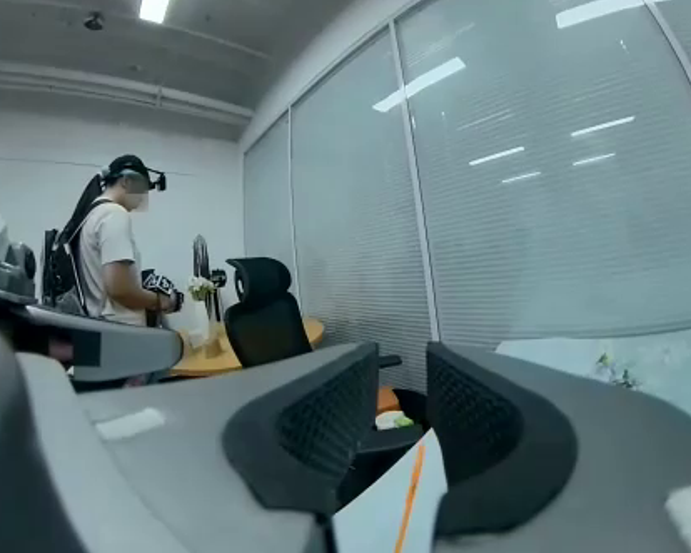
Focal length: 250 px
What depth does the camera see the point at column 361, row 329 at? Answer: Its depth is about 1.42 meters.
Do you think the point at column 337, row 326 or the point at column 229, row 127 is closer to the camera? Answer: The point at column 337, row 326 is closer.
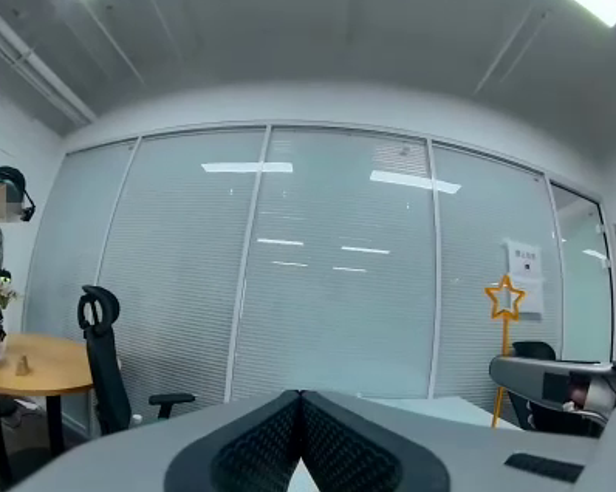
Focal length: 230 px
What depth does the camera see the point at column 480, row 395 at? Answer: Its depth is about 1.03 meters.
